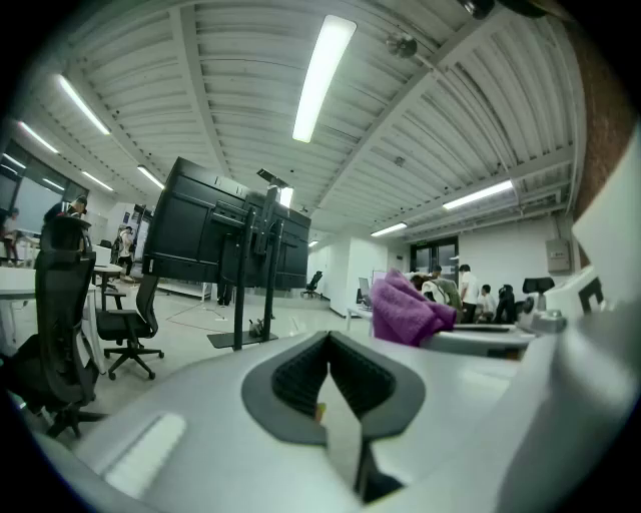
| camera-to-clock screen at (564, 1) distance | Clock screen not found. |
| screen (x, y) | (224, 236) |
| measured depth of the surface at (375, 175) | 2.34 meters. |
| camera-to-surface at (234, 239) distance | 0.86 meters. |
